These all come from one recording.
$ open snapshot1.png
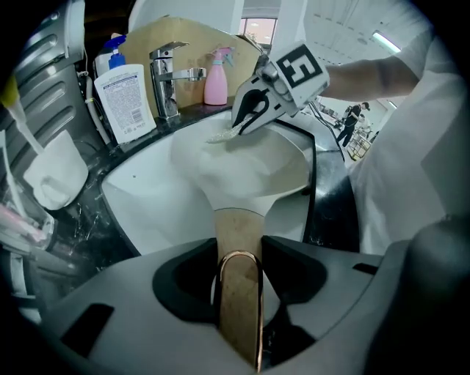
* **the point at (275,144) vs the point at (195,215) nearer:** point at (195,215)
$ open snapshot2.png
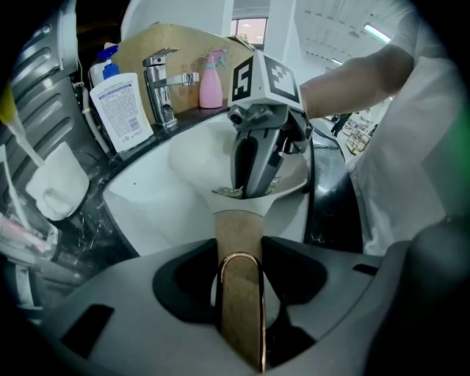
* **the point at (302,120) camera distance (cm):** 11.8
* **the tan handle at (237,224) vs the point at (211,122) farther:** point at (211,122)
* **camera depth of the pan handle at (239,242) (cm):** 9.1
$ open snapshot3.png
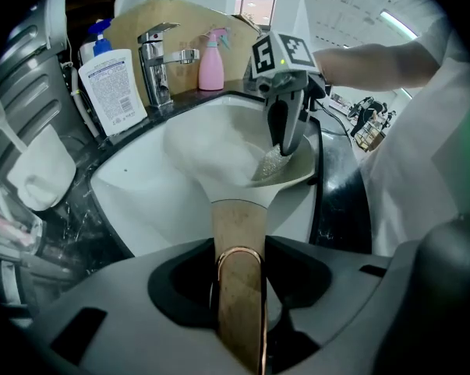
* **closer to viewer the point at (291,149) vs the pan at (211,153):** point at (291,149)
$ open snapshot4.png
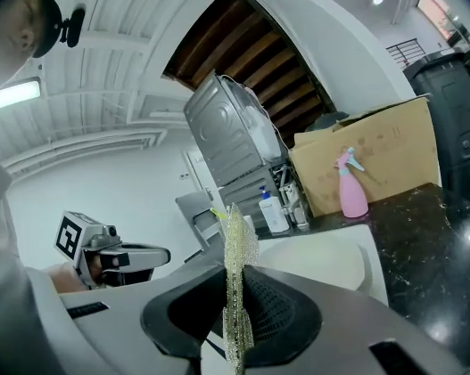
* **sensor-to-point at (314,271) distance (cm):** 26.5
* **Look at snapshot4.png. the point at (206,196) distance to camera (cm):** 262.8
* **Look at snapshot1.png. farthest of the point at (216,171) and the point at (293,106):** point at (216,171)
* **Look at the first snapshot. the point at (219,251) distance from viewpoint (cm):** 9.9
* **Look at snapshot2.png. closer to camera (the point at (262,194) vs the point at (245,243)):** point at (245,243)
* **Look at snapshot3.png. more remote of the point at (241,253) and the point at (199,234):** point at (199,234)
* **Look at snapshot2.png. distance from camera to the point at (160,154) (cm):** 21.5
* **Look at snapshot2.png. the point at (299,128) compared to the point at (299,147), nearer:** point at (299,128)
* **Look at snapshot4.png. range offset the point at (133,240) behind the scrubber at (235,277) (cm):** 151.7
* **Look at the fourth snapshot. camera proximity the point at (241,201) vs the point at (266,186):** point at (266,186)
